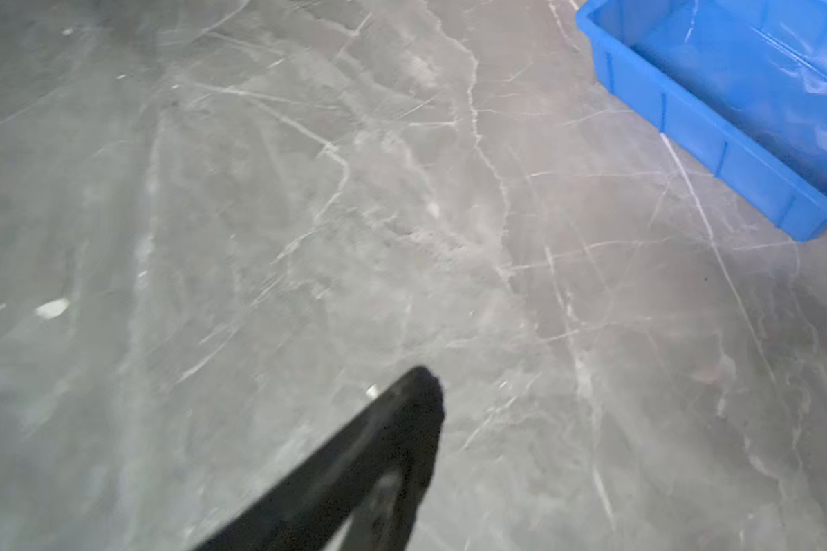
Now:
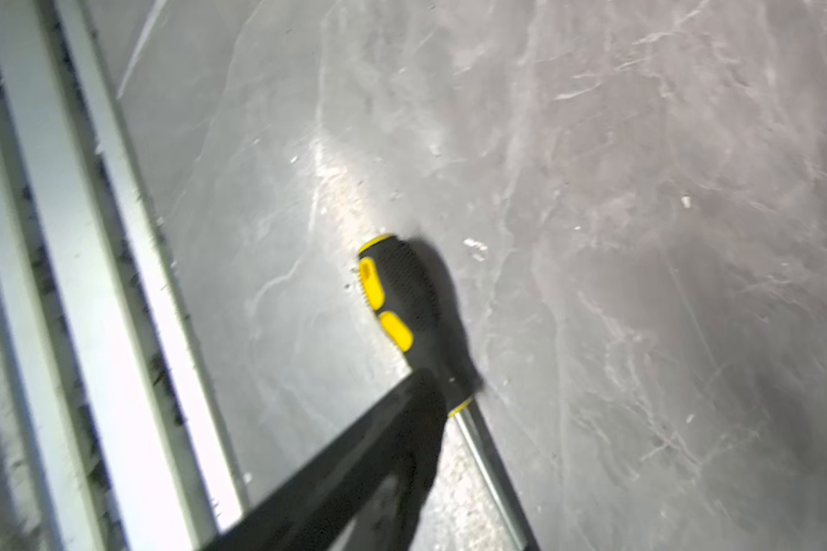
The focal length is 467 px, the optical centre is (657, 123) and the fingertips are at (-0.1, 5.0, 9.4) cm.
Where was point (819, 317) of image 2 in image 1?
[557, 415]
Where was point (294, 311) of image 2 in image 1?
out of view
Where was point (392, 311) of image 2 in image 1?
out of view
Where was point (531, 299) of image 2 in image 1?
out of view
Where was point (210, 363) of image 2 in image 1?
out of view
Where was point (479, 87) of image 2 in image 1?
[67, 431]
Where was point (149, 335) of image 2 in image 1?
out of view
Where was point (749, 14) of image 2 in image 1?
[396, 165]
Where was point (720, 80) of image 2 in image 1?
[381, 244]
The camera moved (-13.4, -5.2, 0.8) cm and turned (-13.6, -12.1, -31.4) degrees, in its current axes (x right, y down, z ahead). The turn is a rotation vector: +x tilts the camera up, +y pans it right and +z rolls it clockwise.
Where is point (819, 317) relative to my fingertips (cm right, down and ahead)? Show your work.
In image 1: (557, 415)
Lens distortion: small
With the camera's turn undone = (557, 415) rotated by (13.6, 12.1, 31.4) degrees = (567, 219)
Parallax in x = 567 - 819 = -252 px
Pixels from centre = 567 - 657 = -90 px
Depth = (focal length * move right - pixels from centre * move ahead) / parallax = (467 * (-13.4) - (-90) * 0.8) / (-252) = (-6257.8 - (-72)) / (-252) = -6185.8 / (-252) = 24.5 cm
Right of the camera: about 8.5 cm
Down from the camera: about 9.6 cm
From the fingertips = (right, down, depth) - fingertips = (8.5, 9.6, 24.5) - (-0.1, 5.0, 9.4) = (8.6, 4.6, 15.1) cm
Between the fingers? no
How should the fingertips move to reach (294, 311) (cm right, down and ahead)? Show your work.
In image 1: out of view, so can't triangulate
Depth: about 22.5 cm
Right of the camera: about -17.7 cm
Down from the camera: about 8.5 cm
From the fingertips = (right, down, depth) - fingertips = (-17.7, 8.5, 22.5) - (-0.1, 5.0, 9.4) = (-17.6, 3.5, 13.1) cm
Between the fingers? no
